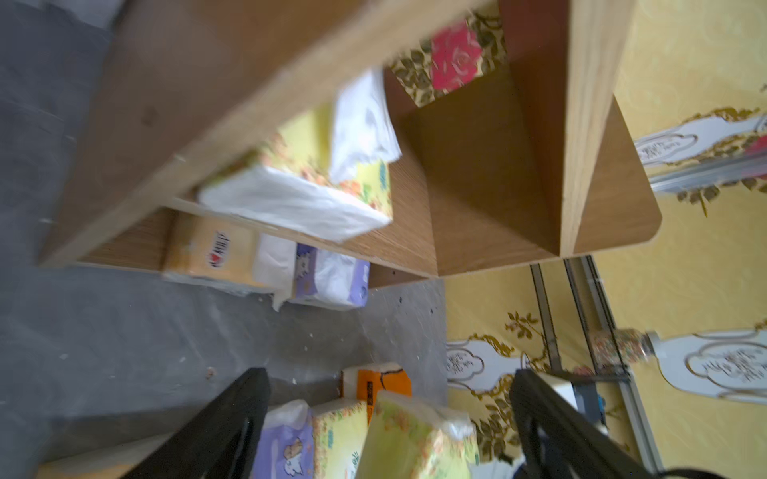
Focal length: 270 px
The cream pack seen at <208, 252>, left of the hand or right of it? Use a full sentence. The cream pack seen at <208, 252> is positioned to the gripper's left.
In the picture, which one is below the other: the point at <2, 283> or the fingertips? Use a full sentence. In the picture, the fingertips are below the point at <2, 283>.
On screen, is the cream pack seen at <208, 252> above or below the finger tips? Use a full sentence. In the photo, the cream pack seen at <208, 252> is above the finger tips.
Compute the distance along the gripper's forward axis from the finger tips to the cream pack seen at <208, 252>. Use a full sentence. Looking down the gripper's axis, the fingertips are behind the cream pack seen at <208, 252> by 12.4 centimetres.
